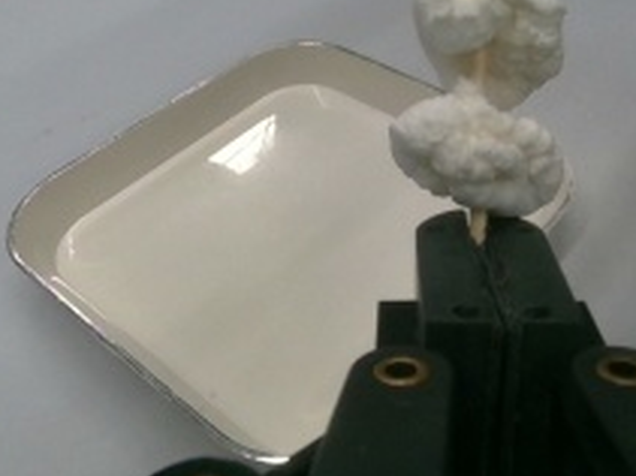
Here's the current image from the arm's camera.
The depth of the white tray at pixel (143,191) is 25.4cm.
Looking through the camera, point (281,119) is about 27.6cm away.
Point (559,275) is at a depth of 8.9cm.
Between point (173,332) and point (625,393), the one that lies farther from the camera is point (173,332).
The depth offset of point (7,1) relative to point (263,417) is 18.9cm.
The z-distance from the camera to point (137,218) is 24.5cm.
Point (263,417) and the white tray at pixel (143,191) are 10.8cm apart.
